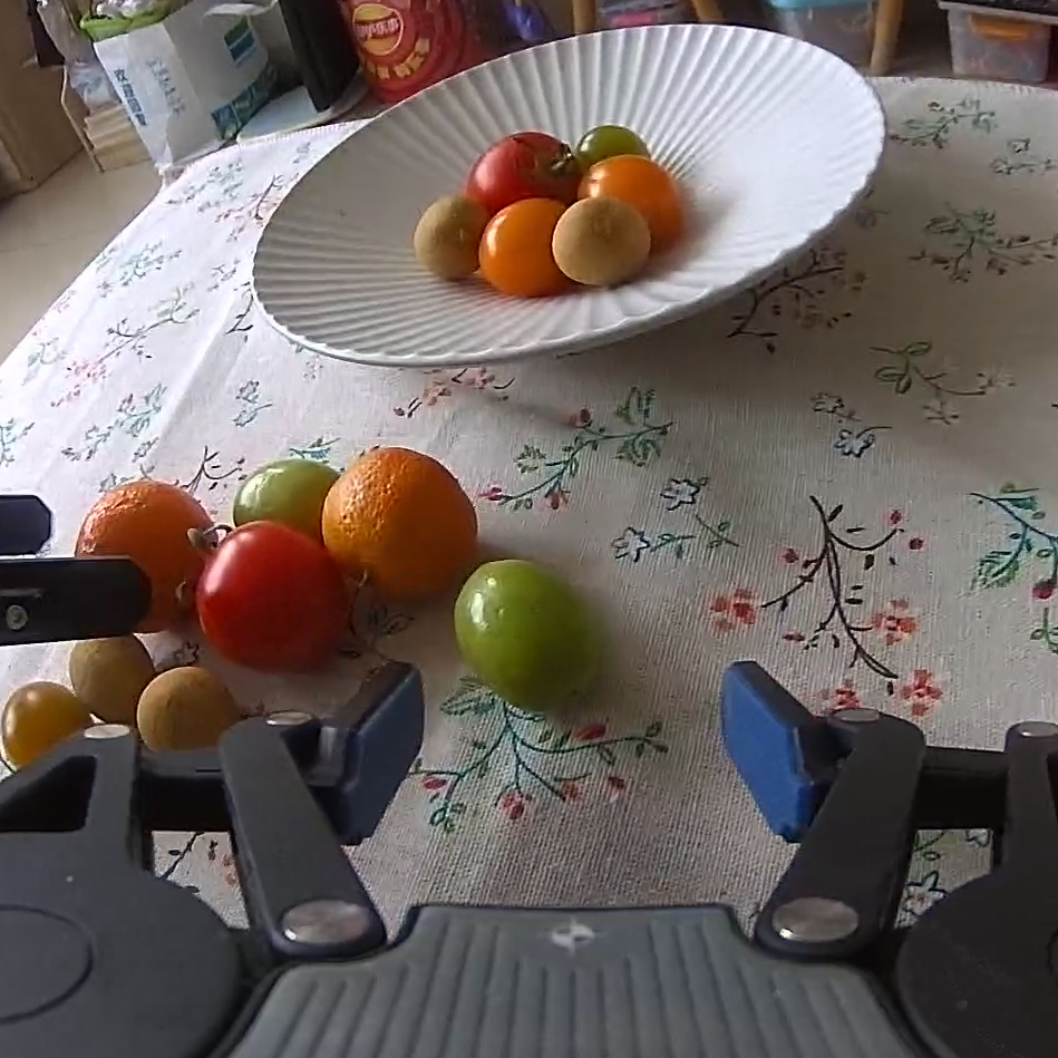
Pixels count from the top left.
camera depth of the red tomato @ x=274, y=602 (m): 0.177
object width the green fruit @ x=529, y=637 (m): 0.032
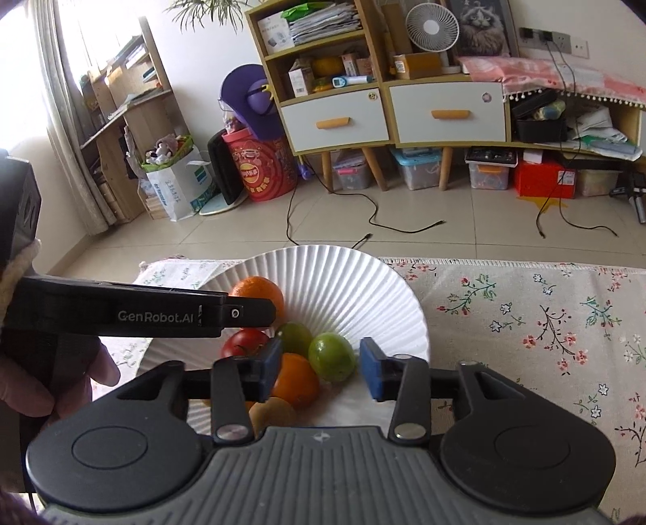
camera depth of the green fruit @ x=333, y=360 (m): 0.160
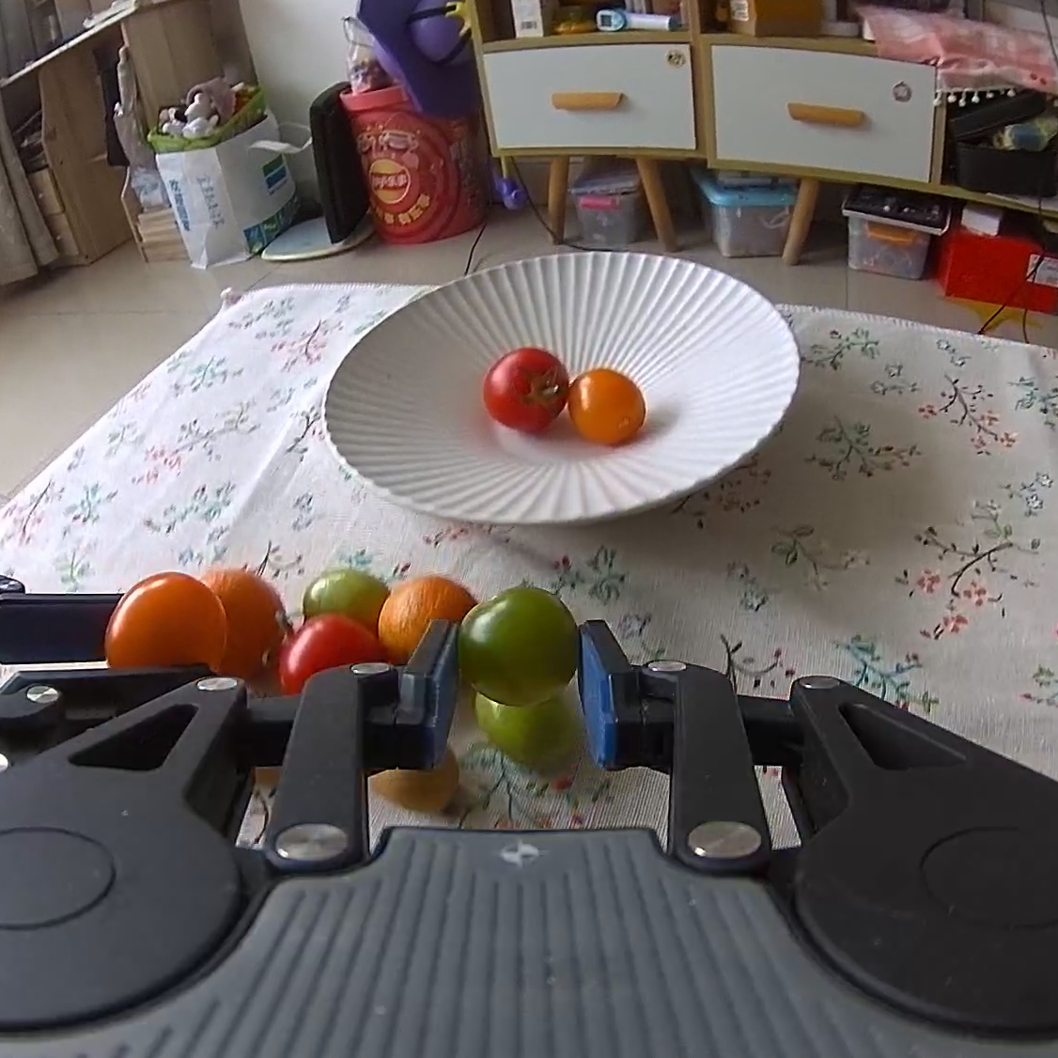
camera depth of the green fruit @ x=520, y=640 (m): 0.135
